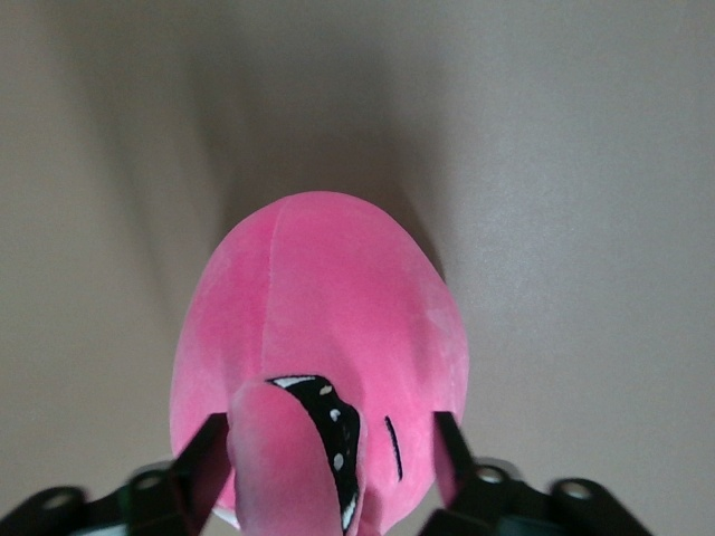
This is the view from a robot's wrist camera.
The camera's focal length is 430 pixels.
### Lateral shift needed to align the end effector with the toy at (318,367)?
Left 0.004 m

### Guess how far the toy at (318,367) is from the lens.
0.153 m

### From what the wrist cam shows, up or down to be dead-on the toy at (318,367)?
Up

